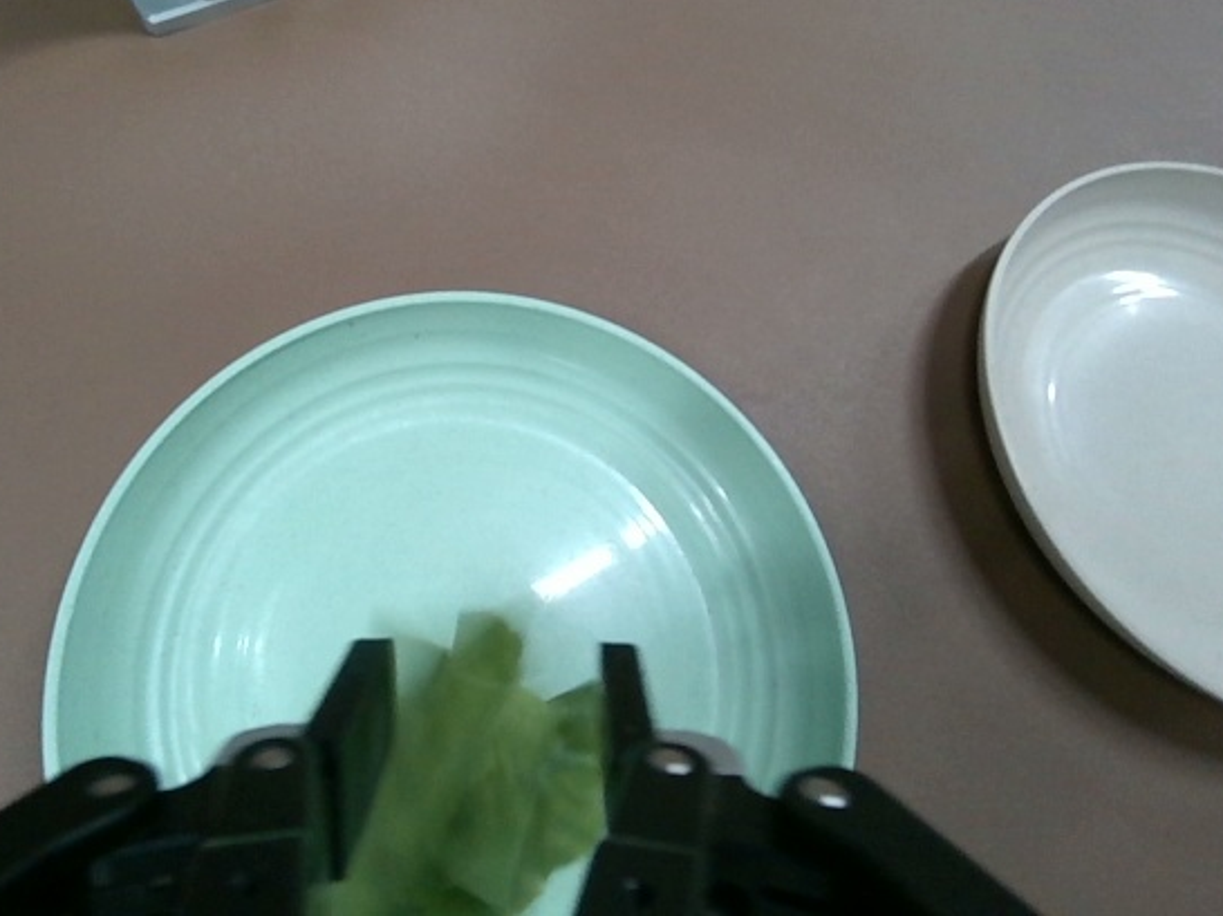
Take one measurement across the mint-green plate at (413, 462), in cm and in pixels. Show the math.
Real size ≈ 18.6 cm
Edge pixels: (87, 536), (822, 542)
Size in pixels = √((822 − 87)² + (542 − 536)²) = 735 px
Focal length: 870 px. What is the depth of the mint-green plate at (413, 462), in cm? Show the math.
Distance = focal length × real size / size in pixels = 870 × 18.6 / 735 = 22.0 cm
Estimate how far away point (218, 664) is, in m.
0.214
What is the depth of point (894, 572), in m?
0.263
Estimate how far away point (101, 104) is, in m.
0.283
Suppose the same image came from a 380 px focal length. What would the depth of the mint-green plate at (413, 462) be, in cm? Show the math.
Distance = focal length × real size / size in pixels = 380 × 18.6 / 735 = 9.6 cm
